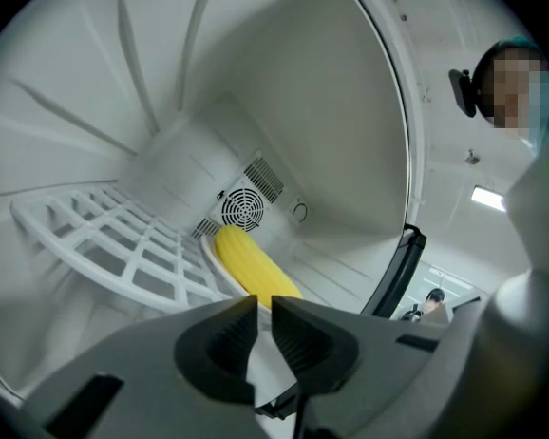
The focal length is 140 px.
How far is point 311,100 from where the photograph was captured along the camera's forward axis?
143 millimetres

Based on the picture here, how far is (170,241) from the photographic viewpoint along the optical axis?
0.126 meters

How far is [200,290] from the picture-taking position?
106mm

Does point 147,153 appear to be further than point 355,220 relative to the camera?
No

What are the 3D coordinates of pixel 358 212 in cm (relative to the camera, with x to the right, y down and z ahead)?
(16.6, -1.5, 26.3)

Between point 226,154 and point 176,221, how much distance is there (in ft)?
0.432

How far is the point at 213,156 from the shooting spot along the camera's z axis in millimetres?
199

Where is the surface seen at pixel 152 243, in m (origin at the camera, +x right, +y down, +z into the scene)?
(-0.100, 0.019, 0.094)

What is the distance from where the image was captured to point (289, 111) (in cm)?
17.5

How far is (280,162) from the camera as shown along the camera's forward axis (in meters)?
0.270

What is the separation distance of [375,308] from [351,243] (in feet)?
0.435

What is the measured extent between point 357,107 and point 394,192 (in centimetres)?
12.7

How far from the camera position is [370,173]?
0.179 metres

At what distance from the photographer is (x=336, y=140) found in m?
0.172

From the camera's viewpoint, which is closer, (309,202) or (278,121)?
(278,121)

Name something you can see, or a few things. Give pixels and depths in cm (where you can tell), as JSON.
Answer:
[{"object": "white wire shelf", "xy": [116, 240]}, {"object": "corn", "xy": [253, 263], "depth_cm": 15.2}]

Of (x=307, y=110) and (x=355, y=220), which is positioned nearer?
(x=307, y=110)

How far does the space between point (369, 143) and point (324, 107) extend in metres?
0.069
